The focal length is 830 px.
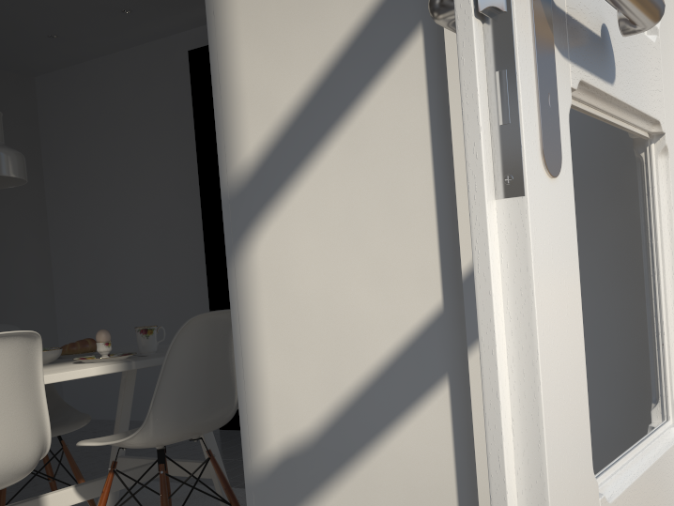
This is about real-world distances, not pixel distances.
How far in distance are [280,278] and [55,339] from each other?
528 cm

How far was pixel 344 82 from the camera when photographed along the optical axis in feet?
4.73

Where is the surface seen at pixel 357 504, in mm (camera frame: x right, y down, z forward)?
(35, 442, 1436)

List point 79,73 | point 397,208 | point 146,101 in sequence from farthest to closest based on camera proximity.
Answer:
point 79,73 > point 146,101 > point 397,208

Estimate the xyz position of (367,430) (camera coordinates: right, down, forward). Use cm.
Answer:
(5, 31, 142)

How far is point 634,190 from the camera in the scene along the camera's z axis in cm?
112

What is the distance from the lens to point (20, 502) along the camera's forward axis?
2684 millimetres

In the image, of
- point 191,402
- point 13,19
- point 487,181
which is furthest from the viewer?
point 13,19

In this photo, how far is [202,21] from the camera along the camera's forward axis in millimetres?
5409

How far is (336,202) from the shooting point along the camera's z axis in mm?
1453

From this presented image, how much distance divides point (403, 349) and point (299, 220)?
0.31 m

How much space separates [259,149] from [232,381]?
1258mm

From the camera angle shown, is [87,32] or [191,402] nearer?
[191,402]

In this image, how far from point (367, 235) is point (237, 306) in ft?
1.05

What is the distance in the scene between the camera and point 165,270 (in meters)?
5.73

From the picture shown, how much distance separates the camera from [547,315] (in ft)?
1.92

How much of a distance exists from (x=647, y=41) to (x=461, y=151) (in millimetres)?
416

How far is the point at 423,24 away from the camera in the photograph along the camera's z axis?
4.44 feet

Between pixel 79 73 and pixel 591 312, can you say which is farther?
pixel 79 73

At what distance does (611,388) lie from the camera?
114cm

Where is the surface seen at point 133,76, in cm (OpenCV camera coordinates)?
(-138, -120, 587)

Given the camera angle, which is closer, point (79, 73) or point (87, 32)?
point (87, 32)

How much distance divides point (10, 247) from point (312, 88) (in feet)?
17.1
